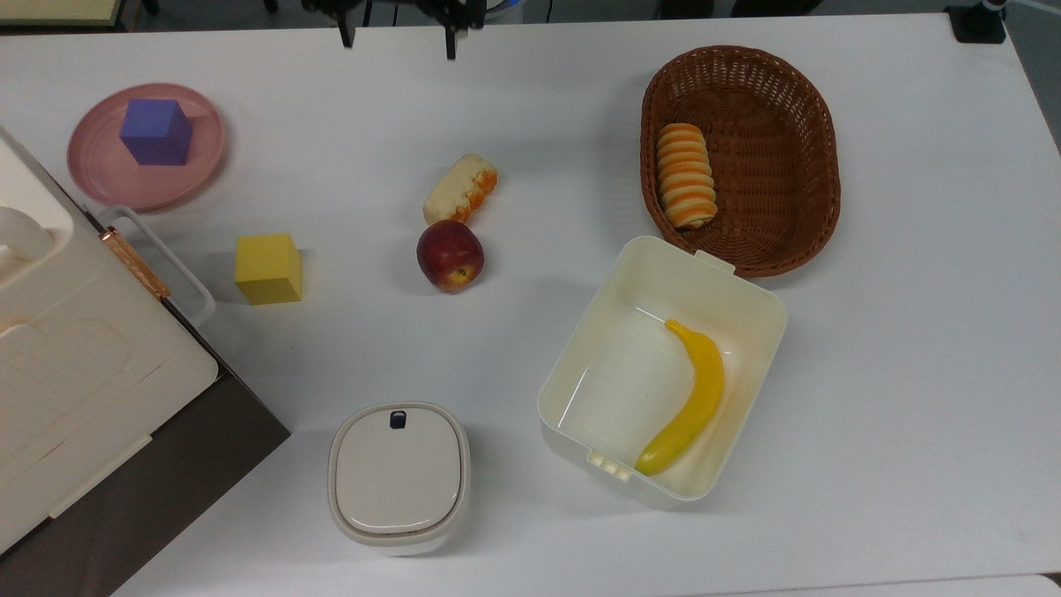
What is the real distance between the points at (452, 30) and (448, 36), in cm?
1.1
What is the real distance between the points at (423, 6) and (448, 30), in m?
0.035
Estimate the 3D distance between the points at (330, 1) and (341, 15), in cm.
1.3
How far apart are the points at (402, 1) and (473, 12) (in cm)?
5.8
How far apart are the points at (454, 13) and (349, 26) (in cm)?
9.9
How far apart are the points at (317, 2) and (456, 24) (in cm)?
11.5
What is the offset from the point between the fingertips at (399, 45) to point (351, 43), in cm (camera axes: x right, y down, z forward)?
-4.2, 0.1, -0.8
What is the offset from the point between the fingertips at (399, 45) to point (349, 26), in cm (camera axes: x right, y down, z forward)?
-4.1, -1.0, -1.8
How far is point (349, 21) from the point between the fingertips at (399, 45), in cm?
4.7
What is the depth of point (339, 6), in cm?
61.0
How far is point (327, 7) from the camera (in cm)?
62.0
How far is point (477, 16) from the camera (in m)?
0.608
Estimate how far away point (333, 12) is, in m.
0.616
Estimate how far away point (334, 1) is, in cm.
60.9
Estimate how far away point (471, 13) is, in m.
0.606
